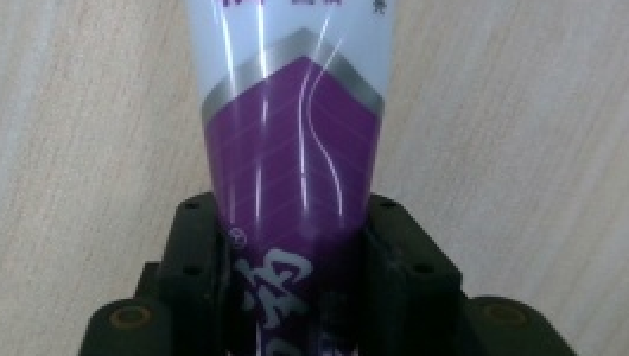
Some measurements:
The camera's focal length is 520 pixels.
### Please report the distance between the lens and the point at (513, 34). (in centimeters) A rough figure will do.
11

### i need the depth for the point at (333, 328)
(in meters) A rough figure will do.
0.08

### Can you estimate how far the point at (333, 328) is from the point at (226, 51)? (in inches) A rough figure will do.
2

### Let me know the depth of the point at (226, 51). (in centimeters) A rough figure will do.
7

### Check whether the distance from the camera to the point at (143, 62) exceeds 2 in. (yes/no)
Yes

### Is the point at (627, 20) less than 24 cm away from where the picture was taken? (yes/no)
Yes

